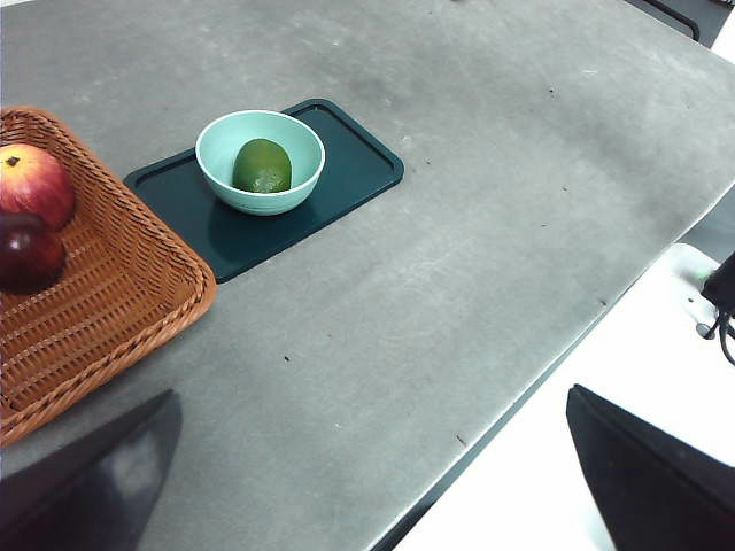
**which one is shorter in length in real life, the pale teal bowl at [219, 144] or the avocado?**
The avocado

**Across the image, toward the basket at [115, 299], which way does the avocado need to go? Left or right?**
Left

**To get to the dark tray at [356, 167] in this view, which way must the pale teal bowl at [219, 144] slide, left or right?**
Right

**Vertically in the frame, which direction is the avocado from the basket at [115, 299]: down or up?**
Up

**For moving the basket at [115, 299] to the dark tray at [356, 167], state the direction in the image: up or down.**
Up

